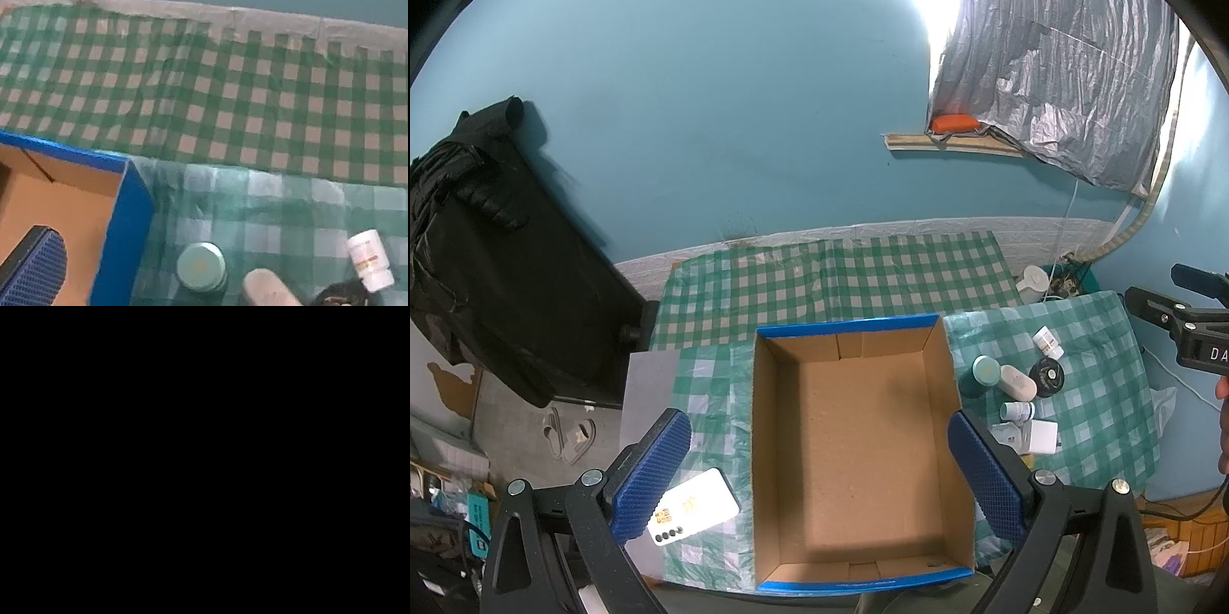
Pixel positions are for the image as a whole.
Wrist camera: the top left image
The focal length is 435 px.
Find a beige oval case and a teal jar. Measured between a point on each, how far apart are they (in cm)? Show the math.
Beige oval case: at (275, 303), depth ≈ 35.9 cm
Teal jar: at (201, 267), depth ≈ 34.2 cm
Offset in the image plane ≈ 7.5 cm
Depth offset = 35.9 − 34.2 = 1.7 cm
Total distance = √(offset in the image plane² + depth offset²) = √(7.5² + 1.7²) = 7.7 cm
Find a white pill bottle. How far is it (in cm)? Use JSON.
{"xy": [370, 258], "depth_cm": 37.3}
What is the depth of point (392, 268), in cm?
39.4
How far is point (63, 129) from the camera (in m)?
0.877
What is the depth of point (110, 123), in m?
0.880
